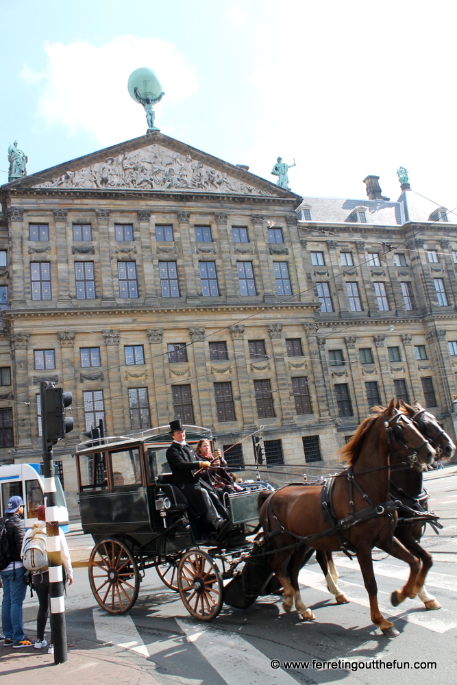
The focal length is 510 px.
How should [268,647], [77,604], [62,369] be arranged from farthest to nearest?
[62,369] > [77,604] > [268,647]

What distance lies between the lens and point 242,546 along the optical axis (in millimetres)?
7879

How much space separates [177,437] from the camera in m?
8.12

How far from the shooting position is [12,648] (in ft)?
24.0

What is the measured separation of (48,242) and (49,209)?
2.21 metres

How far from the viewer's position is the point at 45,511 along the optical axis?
719cm

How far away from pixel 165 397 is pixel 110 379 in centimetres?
352

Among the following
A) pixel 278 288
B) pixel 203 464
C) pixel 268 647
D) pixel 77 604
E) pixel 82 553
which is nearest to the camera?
pixel 268 647

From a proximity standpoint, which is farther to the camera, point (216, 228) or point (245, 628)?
point (216, 228)

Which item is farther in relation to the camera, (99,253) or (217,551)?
(99,253)

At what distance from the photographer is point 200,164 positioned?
37.0 meters

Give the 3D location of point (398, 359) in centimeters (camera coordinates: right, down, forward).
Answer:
(1393, 143, 4203)

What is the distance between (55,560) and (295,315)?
1214 inches

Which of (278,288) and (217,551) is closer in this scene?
(217,551)

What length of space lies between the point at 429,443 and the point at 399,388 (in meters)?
36.6

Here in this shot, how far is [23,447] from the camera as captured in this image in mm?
28734

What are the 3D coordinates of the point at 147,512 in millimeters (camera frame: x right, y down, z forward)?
(-1315, 2769, 8336)

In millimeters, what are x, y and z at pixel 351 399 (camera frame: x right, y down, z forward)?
(9488, 4349, 39438)

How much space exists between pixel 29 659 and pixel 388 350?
3878 cm

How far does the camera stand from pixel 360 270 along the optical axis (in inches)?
1688

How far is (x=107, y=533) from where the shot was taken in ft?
30.3

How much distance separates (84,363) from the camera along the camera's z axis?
31.5m

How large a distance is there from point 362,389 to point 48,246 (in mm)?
24898
